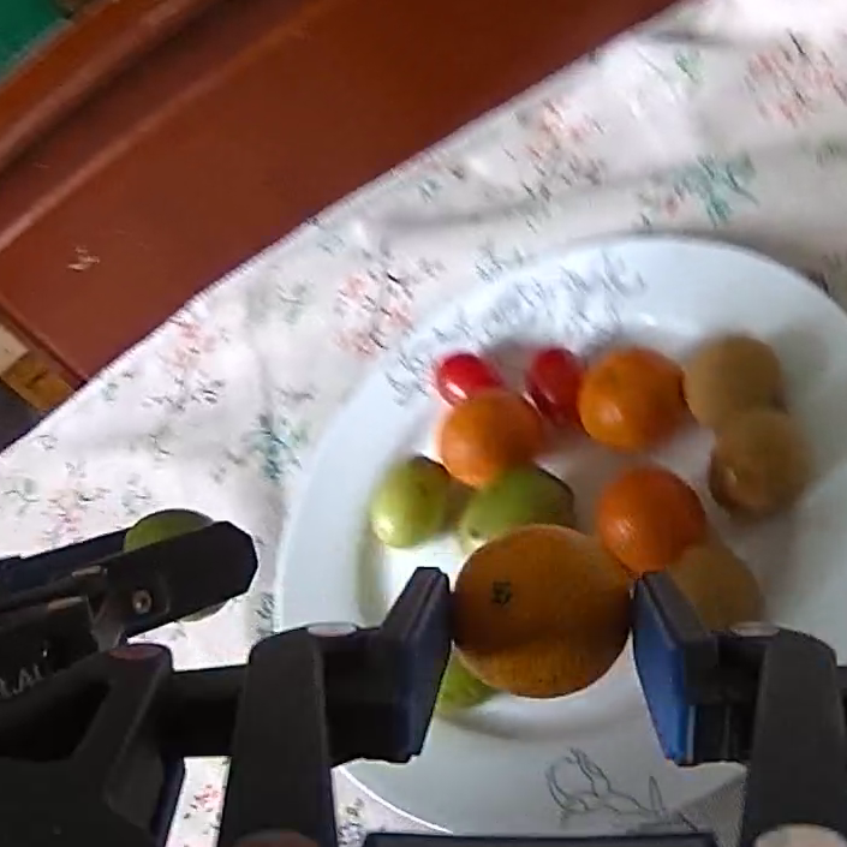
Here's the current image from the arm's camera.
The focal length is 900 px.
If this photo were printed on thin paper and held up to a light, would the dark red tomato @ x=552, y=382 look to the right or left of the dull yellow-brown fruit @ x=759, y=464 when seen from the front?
left
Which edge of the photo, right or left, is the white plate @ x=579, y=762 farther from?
left
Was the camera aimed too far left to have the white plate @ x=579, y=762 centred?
yes
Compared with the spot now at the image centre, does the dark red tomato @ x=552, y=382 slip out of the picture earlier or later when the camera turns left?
earlier
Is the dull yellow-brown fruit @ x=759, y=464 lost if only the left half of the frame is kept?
yes
